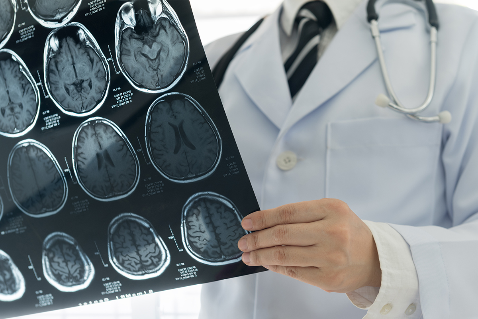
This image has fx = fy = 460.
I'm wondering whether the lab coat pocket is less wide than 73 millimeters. No
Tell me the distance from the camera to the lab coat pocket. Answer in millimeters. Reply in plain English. Depth: 551 millimeters.
